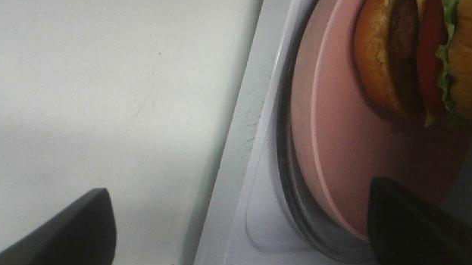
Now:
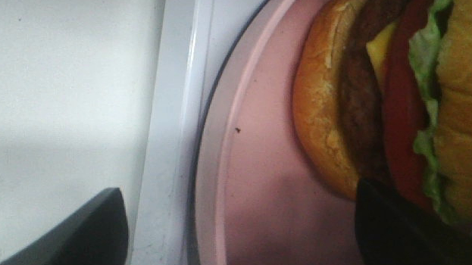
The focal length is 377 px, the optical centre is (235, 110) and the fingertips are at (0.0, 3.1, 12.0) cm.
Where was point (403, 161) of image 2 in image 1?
[428, 64]
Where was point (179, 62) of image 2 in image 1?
out of view
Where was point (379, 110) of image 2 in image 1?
[416, 33]
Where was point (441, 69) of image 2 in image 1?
[459, 6]
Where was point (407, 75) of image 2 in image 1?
[439, 8]
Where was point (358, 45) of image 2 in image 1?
out of view
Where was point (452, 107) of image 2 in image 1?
[463, 30]
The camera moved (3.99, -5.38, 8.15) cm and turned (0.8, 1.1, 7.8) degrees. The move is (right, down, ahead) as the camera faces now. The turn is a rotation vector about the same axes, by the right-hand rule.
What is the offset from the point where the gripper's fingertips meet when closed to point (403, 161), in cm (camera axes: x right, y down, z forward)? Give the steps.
Same point in image 1: (428, 64)
Lens distortion: small
Corrected for the turn = (428, 64) rotated by (-0.8, -1.1, -7.8) degrees = (411, 45)
Shift in y = 45 - 161 = -116 px
Pixels from centre = 45 - 110 = -65 px
Depth = (focal length * move down - pixels from centre * move ahead) / shift = (377 * (-5.38) - (-65) * 8.15) / (-116) = (-2028.26 - (-529.75)) / (-116) = -1498.51 / (-116) = 12.9 cm
Right of the camera = (x - centre x) * depth / focal length = (403 - 235) * 12.9 / 377 = 5.7 cm
Down from the camera = (y - centre y) * depth / focal length = (161 - 110) * 12.9 / 377 = 1.7 cm
Offset = (right, down, depth) - fingertips = (5.7, 1.7, 12.9) - (0.0, 3.1, 12.0) = (5.7, -1.4, 0.9) cm
Is that point where the fingertips would close? no
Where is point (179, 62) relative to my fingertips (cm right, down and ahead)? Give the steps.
Same point in image 1: out of view, so can't triangulate
Estimated depth: about 15.3 cm
Right of the camera = (x - centre x) * depth / focal length = (179 - 235) * 15.3 / 377 = -2.3 cm
Down from the camera = (y - centre y) * depth / focal length = (62 - 110) * 15.3 / 377 = -1.9 cm
Offset = (right, down, depth) - fingertips = (-2.3, -1.9, 15.3) - (0.0, 3.1, 12.0) = (-2.3, -5.0, 3.3) cm
Is that point where the fingertips would close? no
